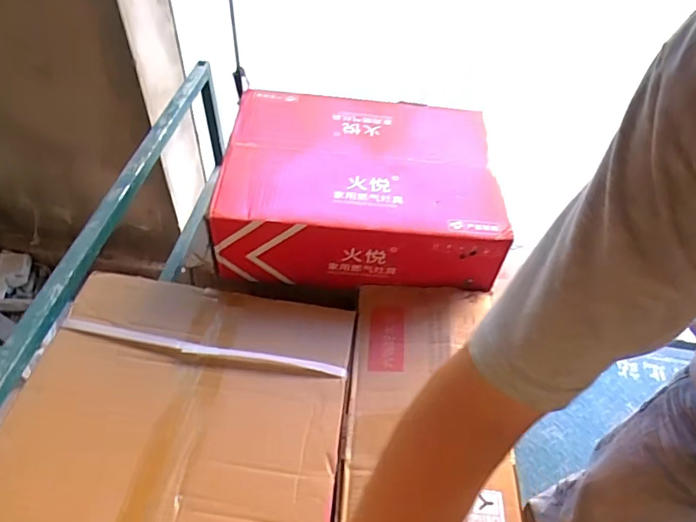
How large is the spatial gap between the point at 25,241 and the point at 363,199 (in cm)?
163.3

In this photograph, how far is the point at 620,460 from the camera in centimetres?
67.2

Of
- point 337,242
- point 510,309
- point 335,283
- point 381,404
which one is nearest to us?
point 510,309

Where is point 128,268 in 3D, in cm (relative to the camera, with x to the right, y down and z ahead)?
(-79.7, 2.6, 183.8)

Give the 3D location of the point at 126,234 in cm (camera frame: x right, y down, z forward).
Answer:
(-76.5, -9.1, 174.2)

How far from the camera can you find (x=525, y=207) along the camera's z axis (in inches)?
37.04

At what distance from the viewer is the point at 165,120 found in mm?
910

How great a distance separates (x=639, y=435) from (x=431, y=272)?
340 mm

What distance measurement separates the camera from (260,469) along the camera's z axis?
21.88 inches

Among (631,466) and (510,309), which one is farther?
(631,466)

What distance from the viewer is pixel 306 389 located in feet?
2.041

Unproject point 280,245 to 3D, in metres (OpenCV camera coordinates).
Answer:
(-0.092, -0.021, 0.685)

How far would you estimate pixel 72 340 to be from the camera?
629 millimetres

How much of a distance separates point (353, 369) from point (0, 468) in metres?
0.400

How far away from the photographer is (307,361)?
63.6 cm

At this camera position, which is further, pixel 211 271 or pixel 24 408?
pixel 211 271

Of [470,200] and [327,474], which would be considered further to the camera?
[470,200]

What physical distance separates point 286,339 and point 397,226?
227 mm

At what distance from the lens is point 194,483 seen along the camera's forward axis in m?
0.536

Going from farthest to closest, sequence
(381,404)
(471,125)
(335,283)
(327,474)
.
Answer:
1. (471,125)
2. (335,283)
3. (381,404)
4. (327,474)

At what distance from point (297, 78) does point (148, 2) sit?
480 millimetres

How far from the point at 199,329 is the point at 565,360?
503 mm

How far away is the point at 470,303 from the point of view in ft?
2.327
